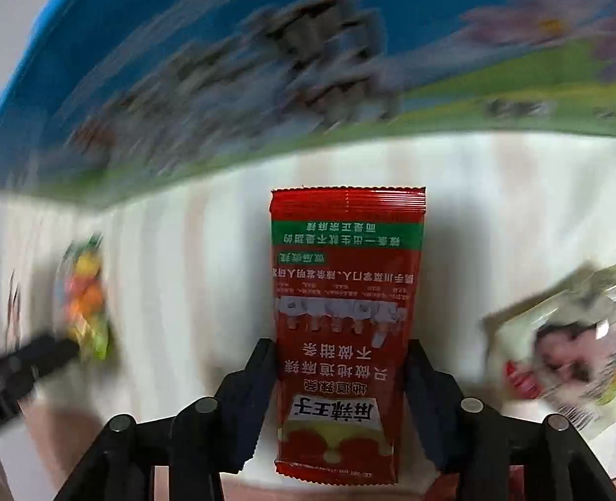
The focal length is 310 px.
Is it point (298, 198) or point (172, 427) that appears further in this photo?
point (298, 198)

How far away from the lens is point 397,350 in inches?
3.73

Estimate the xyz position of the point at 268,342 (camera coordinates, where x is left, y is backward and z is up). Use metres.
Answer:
(0.015, -0.108, -0.033)

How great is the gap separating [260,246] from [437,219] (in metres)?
0.077

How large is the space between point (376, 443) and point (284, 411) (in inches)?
1.43

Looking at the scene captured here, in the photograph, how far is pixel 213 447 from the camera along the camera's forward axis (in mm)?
61

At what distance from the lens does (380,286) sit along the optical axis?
0.094 m

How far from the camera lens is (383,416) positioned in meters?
0.095

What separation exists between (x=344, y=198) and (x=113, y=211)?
172 millimetres

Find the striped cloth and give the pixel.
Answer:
(181,248)

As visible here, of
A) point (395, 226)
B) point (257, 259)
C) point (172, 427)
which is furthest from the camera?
point (257, 259)

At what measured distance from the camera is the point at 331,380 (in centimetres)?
10.1

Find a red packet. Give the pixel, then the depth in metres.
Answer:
(345, 327), 0.099 metres

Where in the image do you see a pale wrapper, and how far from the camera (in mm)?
(582, 342), 76 mm

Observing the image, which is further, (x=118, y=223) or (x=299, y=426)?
(x=118, y=223)

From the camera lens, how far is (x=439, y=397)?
0.072 m

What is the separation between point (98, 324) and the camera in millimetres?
169

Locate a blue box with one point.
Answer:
(290, 55)

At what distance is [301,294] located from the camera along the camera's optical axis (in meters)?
0.101

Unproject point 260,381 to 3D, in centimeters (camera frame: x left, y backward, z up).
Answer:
(1.5, -8.7, -4.0)
